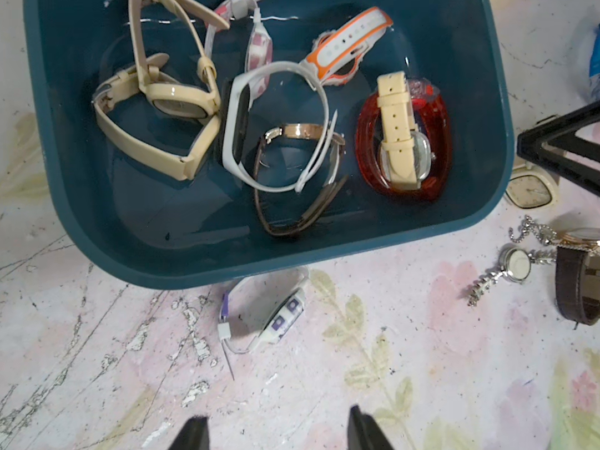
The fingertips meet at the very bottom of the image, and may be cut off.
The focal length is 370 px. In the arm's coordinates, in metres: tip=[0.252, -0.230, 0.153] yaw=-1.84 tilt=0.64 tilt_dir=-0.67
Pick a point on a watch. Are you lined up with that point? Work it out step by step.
Watch: pixel (296, 131)
Where the gripper would land if it went straight down: (215, 342)
Offset right in the picture ≈ 0.039 m
Offset up in the picture ≈ 0.114 m
Picture right, in the arm's axes = (cos(yaw), sin(yaw)) = (cos(-1.84), sin(-1.84)) = (-0.266, -0.964)
Picture up, in the arm's axes = (-sin(yaw), cos(yaw)) = (0.964, -0.266)
Move = offset right × picture right + offset up × picture up = 0.039 × (-0.266, -0.964) + 0.114 × (0.964, -0.266) = (0.100, -0.068) m
Goal = tip + move = (0.252, -0.230) + (0.100, -0.068) = (0.352, -0.298) m
Distance to move = √(0.100² + (-0.068)²) = 0.121 m
Lined up (within 0.02 m)? 0.121 ≥ 0.02, so no
